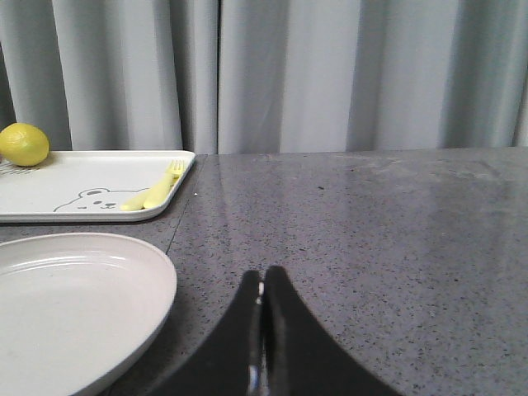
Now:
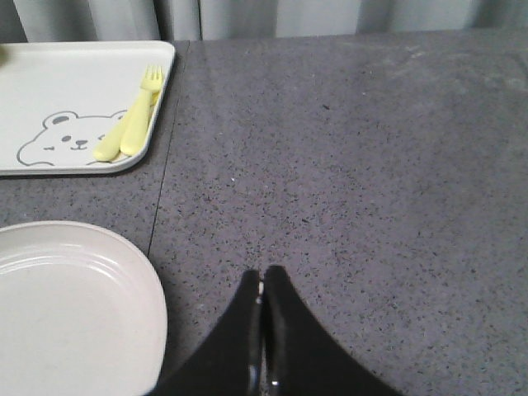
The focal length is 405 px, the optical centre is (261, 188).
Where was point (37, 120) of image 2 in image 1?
[74, 192]
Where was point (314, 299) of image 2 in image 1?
[310, 295]
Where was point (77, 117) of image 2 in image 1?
[109, 191]
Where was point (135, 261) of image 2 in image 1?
[151, 258]
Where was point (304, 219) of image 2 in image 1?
[301, 249]
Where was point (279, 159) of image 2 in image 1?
[280, 215]
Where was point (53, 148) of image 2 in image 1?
[85, 207]
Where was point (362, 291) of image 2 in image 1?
[354, 291]
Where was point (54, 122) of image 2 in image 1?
[88, 194]
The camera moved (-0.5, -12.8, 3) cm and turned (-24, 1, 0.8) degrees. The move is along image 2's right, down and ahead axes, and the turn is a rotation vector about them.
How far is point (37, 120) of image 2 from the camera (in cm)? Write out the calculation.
In image 1: (74, 192)
Lens distortion: small
Corrected for the turn = (74, 192) rotated by (24, -1, -0.8) degrees = (47, 15)
Disparity in y = 15 − 120 = -105 px
Pixels from centre = 15 − 188 = -173 px
Depth = (focal length × move down − pixels from centre × move ahead) ÷ disparity = (405 × (-12.8) − (-173) × 3) ÷ (-105) = (-5184 − (-519)) ÷ (-105) = -4665 ÷ (-105) = 44.4 cm
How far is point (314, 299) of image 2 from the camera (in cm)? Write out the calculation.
In image 1: (310, 295)
Lens distortion: small
Corrected for the turn = (310, 295) rotated by (24, -1, -0.8) degrees = (302, 122)
Disparity in y = 122 − 299 = -177 px
Pixels from centre = 122 − 188 = -66 px
Depth = (focal length × move down − pixels from centre × move ahead) ÷ disparity = (405 × (-12.8) − (-66) × 3) ÷ (-177) = (-5184 − (-198)) ÷ (-177) = -4986 ÷ (-177) = 28.2 cm
